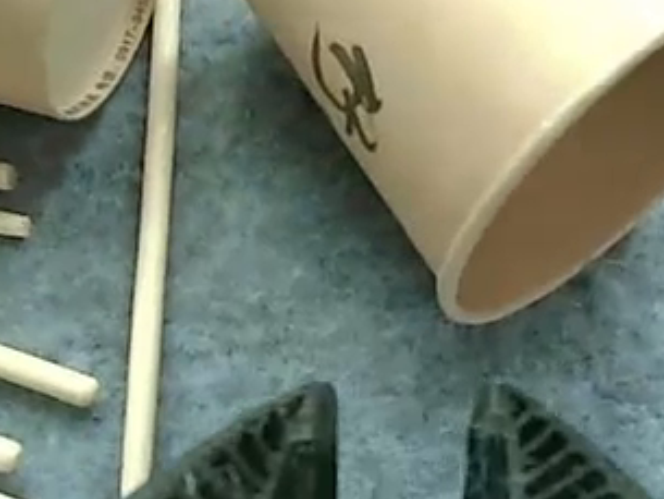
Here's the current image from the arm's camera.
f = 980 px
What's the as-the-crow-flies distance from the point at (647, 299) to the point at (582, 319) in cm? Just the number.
1.4

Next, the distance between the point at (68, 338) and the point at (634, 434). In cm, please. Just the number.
11.1

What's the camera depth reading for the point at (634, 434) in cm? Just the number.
18.6

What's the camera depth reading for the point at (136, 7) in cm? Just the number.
21.3

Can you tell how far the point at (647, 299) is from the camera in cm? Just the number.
19.4

